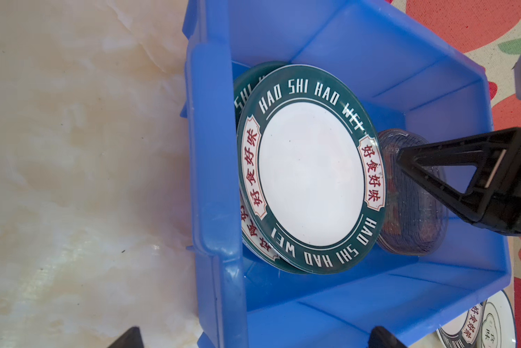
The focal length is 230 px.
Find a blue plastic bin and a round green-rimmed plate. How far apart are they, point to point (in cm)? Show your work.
Blue plastic bin: at (286, 326), depth ≈ 17.7 cm
Round green-rimmed plate: at (311, 170), depth ≈ 22.3 cm
Difference across the image ≈ 12.1 cm
Depth difference = 22.3 − 17.7 = 4.6 cm
Distance = √(difference across the image² + depth difference²) = √(12.1² + 4.6²) = 12.9 cm
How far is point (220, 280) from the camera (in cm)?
9.8
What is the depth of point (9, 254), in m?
0.14
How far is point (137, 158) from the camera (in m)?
0.17
